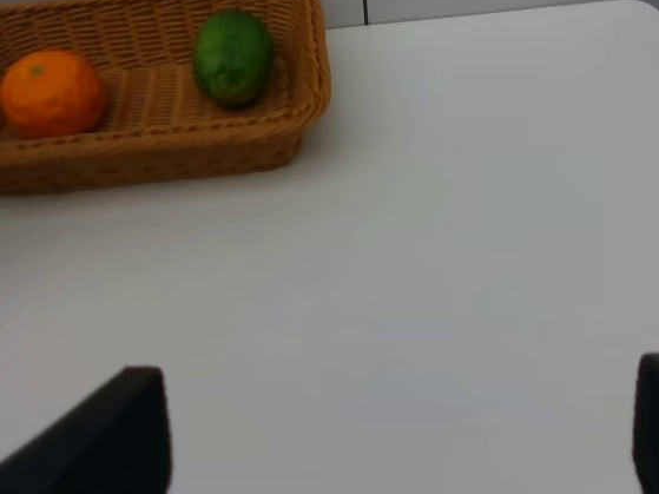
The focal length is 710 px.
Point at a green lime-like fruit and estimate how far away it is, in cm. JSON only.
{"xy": [234, 40], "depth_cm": 49.0}
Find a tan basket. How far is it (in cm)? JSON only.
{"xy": [163, 131], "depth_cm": 44.8}
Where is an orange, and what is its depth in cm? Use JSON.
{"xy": [53, 96], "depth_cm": 47.9}
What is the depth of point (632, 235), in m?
0.44
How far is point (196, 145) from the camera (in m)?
0.45
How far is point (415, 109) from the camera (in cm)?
54.1
